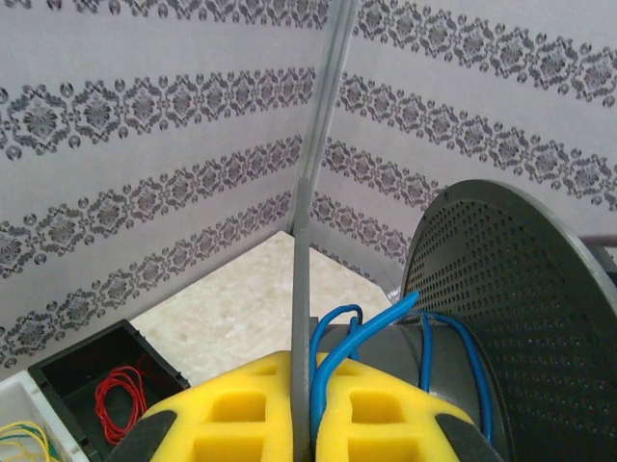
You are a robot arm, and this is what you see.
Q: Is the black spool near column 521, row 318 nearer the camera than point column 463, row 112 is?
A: Yes
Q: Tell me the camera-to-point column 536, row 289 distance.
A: Approx. 110 mm
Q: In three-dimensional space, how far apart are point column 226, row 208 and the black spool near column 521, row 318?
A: Approx. 625 mm
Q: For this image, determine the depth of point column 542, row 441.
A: Approx. 107 mm
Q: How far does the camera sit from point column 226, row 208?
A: Approx. 702 mm
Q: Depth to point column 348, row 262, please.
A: Approx. 903 mm
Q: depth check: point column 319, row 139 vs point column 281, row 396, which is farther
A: Point column 319, row 139
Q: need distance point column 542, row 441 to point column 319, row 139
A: Approx. 748 mm
